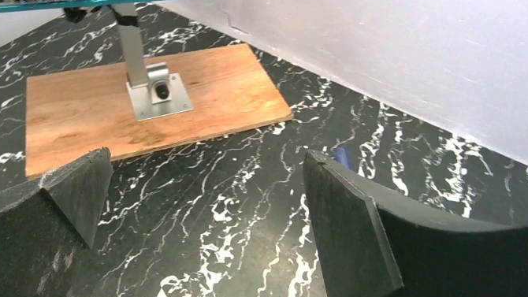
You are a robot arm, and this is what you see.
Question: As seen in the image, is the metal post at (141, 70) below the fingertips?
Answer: No.

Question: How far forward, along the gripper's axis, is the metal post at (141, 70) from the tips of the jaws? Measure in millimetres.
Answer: Estimated 321 millimeters.

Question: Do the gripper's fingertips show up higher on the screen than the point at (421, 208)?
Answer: Yes.

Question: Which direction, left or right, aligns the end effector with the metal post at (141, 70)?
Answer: The metal post at (141, 70)? left.

